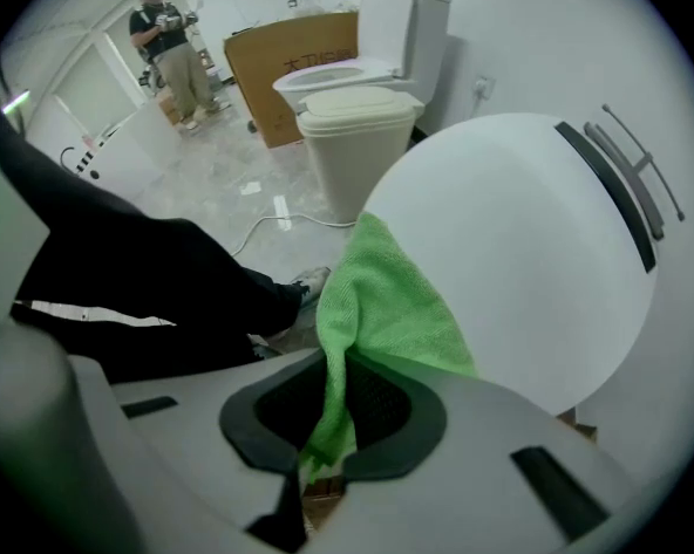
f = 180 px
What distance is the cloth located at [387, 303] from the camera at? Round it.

About 11 cm

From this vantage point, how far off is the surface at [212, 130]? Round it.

About 103 cm

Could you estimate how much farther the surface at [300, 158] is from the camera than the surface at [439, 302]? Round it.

About 69 cm

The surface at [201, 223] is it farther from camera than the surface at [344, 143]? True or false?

True

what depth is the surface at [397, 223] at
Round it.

About 15 cm

